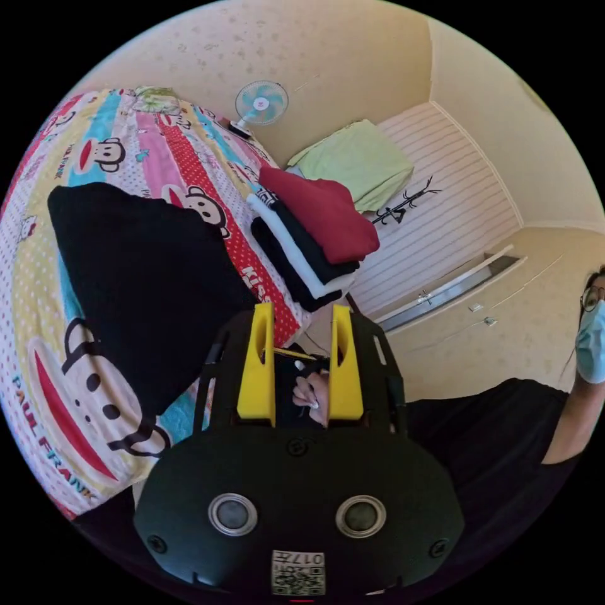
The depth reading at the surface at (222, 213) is 0.44 m.
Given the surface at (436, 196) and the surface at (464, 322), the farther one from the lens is the surface at (436, 196).
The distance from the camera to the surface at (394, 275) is 2.32 m.
